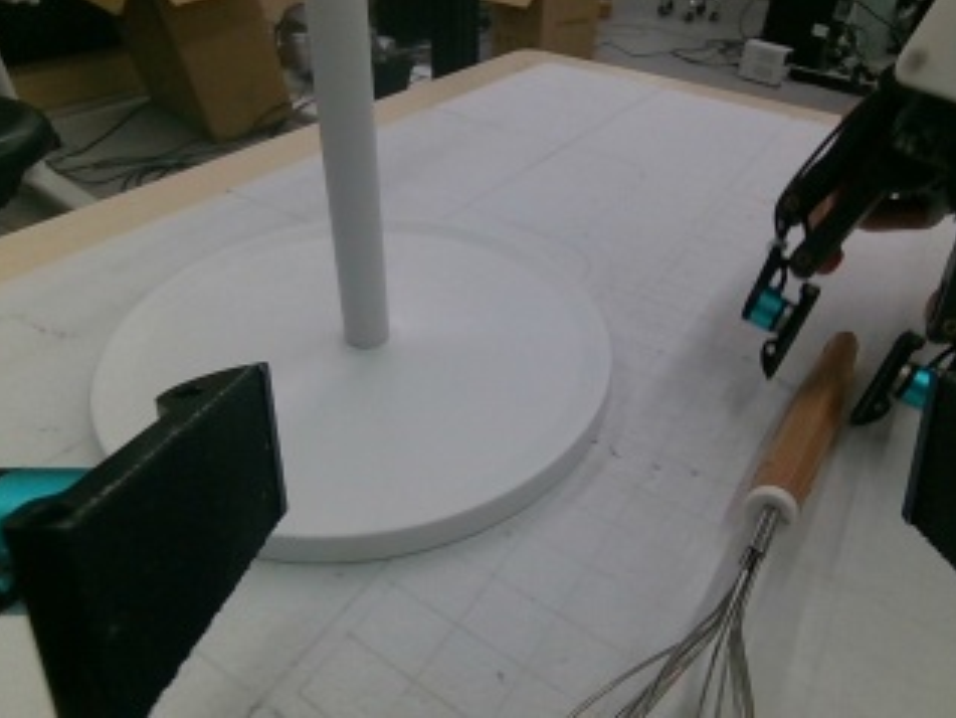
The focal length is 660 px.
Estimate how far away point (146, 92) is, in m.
2.19
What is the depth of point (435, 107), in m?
0.55
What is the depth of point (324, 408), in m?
0.25
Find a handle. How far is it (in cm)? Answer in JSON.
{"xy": [812, 414], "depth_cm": 24.2}
